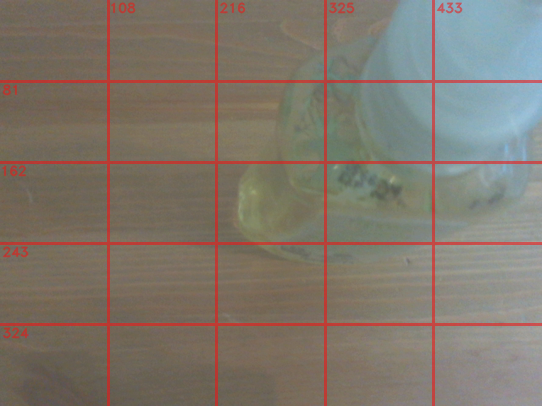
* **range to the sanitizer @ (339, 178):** 0.103 m
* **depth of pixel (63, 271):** 0.216 m
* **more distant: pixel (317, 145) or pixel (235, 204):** pixel (235, 204)
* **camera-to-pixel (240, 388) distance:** 0.211 m
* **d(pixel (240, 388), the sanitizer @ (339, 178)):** 0.137 m
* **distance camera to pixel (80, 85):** 0.230 m
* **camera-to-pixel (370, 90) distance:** 0.090 m
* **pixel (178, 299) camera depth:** 0.216 m
